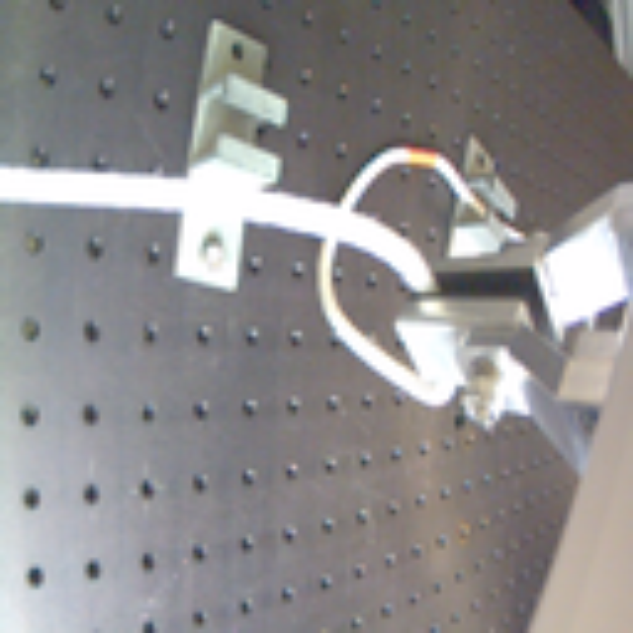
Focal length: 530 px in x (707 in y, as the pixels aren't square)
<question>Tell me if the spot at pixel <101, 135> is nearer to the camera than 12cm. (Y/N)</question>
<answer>N</answer>
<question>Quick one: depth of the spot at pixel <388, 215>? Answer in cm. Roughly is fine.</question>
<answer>29cm</answer>
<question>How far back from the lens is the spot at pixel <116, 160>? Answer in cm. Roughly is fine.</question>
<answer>19cm</answer>
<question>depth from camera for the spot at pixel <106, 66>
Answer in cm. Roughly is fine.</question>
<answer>19cm</answer>
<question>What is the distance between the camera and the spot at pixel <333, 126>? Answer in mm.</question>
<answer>262mm</answer>
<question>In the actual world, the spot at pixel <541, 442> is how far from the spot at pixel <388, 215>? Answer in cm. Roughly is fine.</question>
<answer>22cm</answer>
